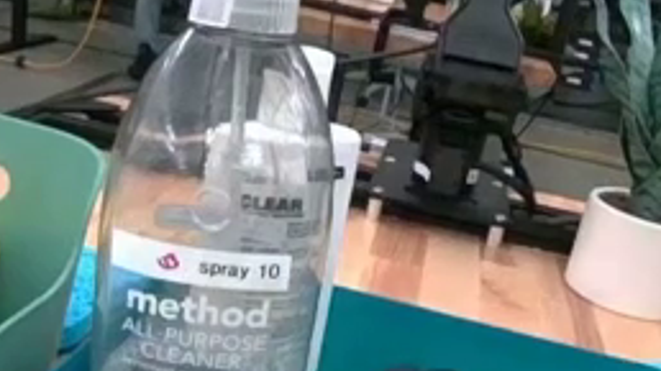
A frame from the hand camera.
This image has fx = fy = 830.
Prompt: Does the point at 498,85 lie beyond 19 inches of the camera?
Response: yes

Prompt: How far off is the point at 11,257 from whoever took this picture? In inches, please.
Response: 15.6

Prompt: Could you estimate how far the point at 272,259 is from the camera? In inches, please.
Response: 10.2

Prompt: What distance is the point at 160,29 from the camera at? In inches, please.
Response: 184.6

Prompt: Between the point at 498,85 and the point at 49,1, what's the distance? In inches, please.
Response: 190.3

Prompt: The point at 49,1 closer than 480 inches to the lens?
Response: yes

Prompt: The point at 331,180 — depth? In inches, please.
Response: 10.9

